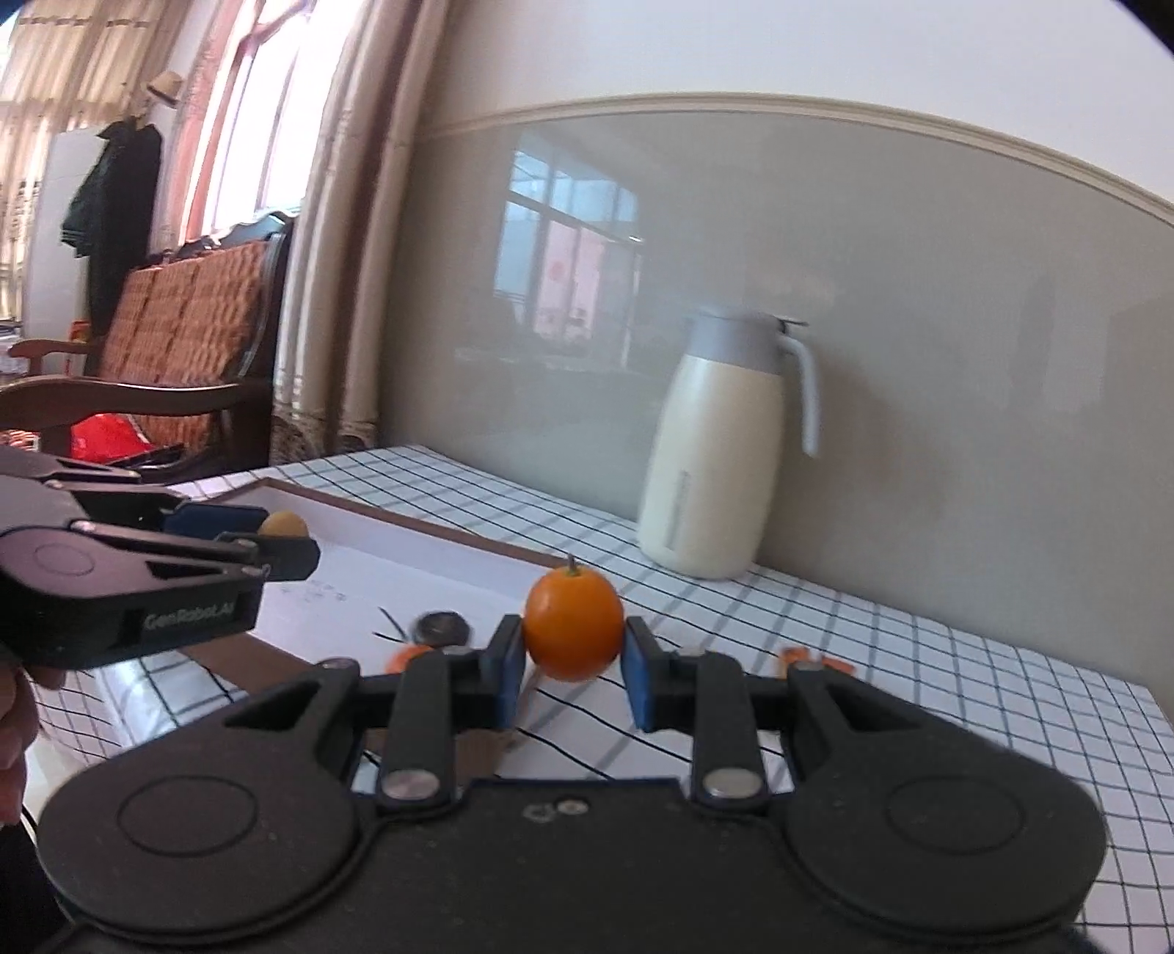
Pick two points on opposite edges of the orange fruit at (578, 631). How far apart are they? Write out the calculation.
Physical size ≈ 3.0 cm
Edge pixels: (541, 577), (604, 669)
Size in the image = √((604 - 541)² + (669 - 577)²) = 112 px
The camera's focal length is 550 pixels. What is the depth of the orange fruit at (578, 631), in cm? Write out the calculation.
Distance from the camera = focal length · physical size / size in the image = 550 · 3.0 / 112 = 14.7 cm
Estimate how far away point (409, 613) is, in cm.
40.1
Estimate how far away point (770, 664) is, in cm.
41.3
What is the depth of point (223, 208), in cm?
150.7
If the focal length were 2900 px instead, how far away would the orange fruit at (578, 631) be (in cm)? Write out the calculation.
Distance from the camera = focal length · physical size / size in the image = 2900 · 3.0 / 112 = 77.7 cm
